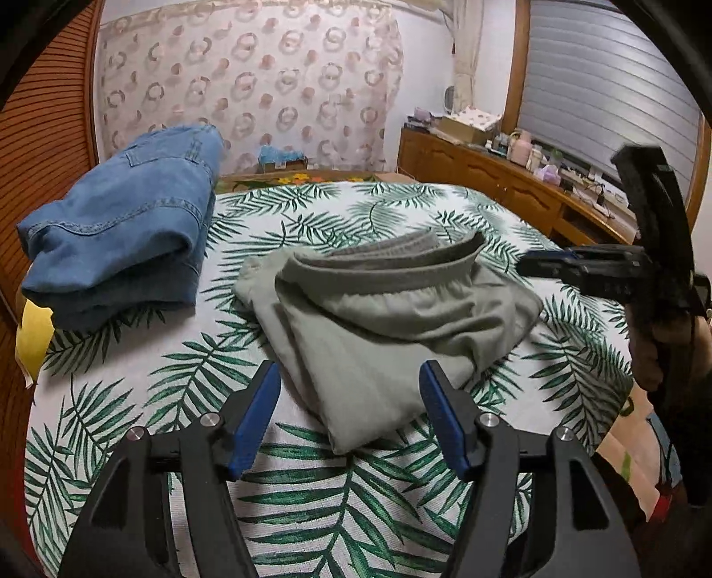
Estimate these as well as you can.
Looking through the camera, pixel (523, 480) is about 10.7 centimetres away.
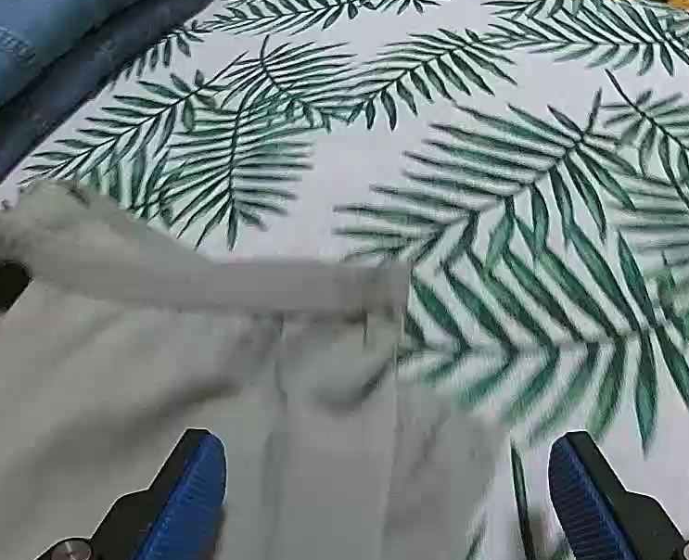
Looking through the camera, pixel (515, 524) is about 13.9 centimetres away.
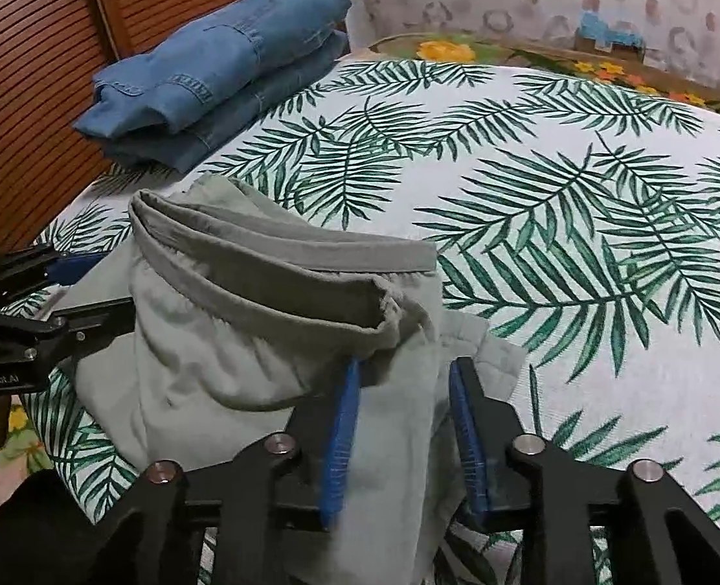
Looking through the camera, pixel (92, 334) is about 17.9 centimetres away.
